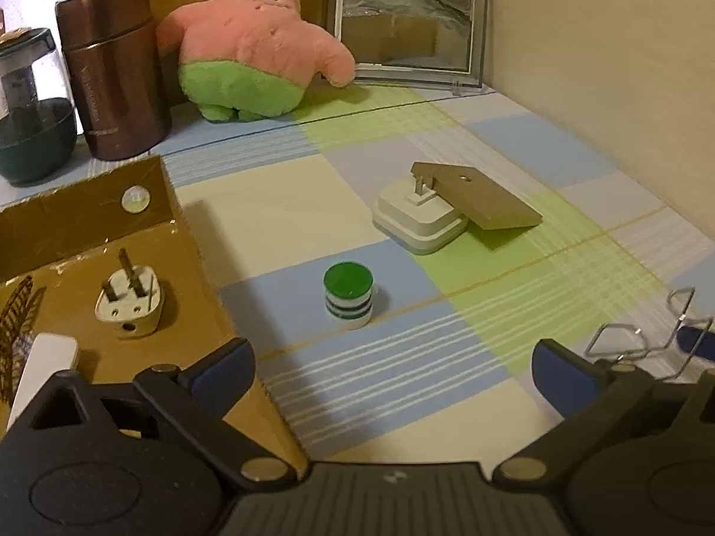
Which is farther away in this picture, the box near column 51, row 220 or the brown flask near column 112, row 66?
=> The farther one is the brown flask.
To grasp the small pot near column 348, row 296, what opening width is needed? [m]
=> Probably around 0.030m.
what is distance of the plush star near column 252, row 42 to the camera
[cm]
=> Roughly 41.3cm.
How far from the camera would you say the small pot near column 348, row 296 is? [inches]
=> Estimated at 10.4in.
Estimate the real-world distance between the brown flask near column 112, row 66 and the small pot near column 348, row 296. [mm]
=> Estimated: 355mm.
